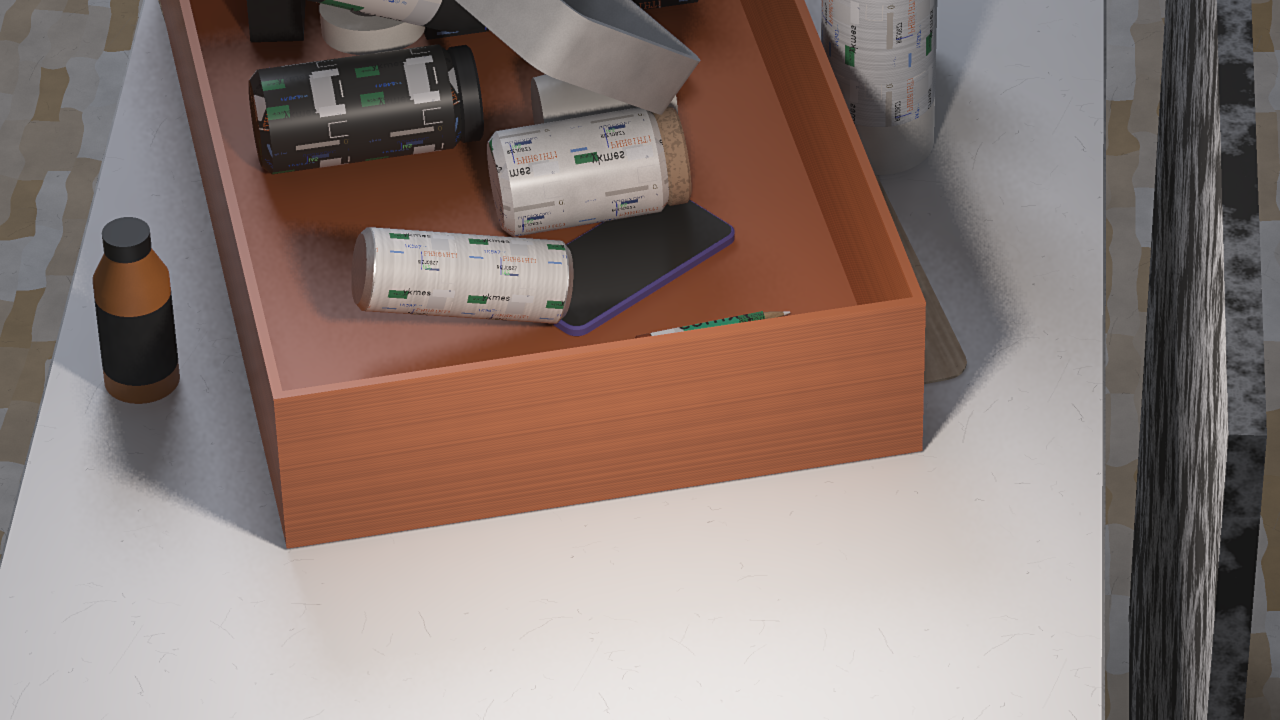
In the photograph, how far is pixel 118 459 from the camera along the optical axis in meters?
3.086

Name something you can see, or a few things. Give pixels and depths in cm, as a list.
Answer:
- bottle [135, 315]: 308.0 cm
- can [461, 275]: 310.6 cm

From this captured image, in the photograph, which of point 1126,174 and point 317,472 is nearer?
point 317,472

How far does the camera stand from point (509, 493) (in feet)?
9.925

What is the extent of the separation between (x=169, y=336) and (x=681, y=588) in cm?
37.6

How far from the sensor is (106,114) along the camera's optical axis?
4658 millimetres

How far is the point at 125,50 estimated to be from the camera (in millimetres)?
4735

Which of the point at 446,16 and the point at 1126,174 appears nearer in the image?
the point at 446,16

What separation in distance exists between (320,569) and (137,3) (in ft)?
6.150

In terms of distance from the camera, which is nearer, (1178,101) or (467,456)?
(467,456)

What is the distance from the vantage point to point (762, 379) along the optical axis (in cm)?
300.9

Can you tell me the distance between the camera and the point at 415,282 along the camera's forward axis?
10.169 ft

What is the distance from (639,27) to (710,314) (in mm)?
201

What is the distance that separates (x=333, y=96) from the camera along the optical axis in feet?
10.682

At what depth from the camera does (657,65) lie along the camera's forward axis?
10.375 feet

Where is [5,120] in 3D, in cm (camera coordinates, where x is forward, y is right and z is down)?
(465.4, -59.8, -22.6)

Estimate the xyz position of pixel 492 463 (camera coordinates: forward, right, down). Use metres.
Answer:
(3.007, -0.090, 0.063)

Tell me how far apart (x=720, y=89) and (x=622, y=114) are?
16.1 cm
